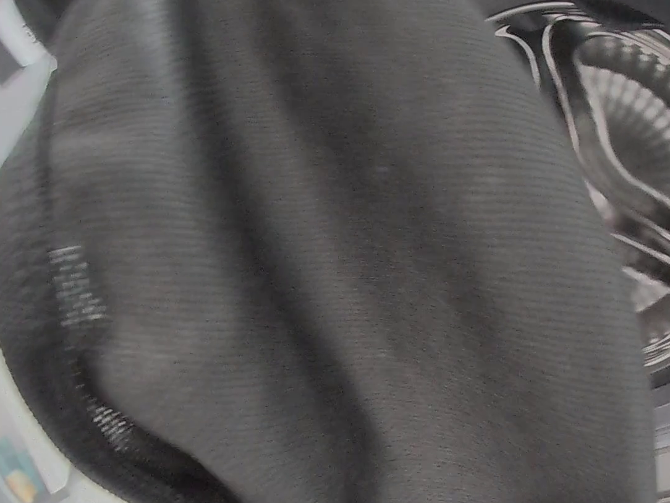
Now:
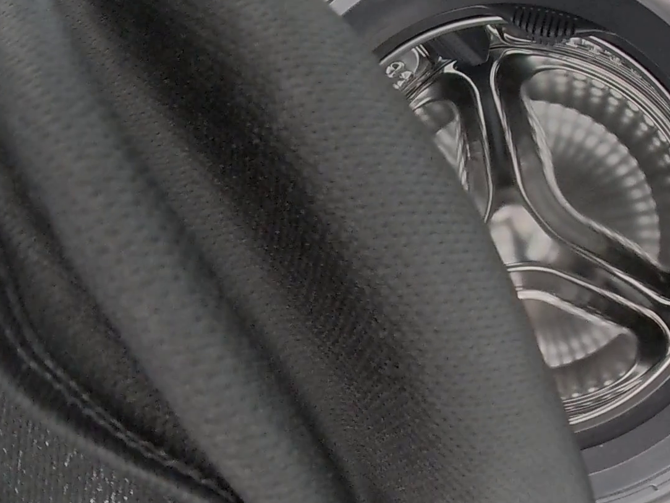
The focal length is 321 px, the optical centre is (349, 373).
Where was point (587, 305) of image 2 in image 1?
[636, 264]
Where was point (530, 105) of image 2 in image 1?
[581, 68]
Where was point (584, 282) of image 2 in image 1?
[633, 242]
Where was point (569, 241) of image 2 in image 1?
[620, 202]
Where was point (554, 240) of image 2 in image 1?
[607, 200]
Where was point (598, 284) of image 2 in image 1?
[647, 245]
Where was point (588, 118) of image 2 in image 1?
[636, 83]
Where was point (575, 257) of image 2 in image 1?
[624, 217]
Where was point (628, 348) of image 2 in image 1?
out of view
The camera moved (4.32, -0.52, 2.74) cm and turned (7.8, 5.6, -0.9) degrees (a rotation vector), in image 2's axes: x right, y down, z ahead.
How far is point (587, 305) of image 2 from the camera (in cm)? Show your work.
Match in image 1: (636, 264)
Lens distortion: too large to triangulate
Depth ≈ 33.7 cm
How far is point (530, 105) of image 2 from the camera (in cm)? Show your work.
Match in image 1: (581, 68)
Lens distortion: too large to triangulate
Depth ≈ 29.5 cm
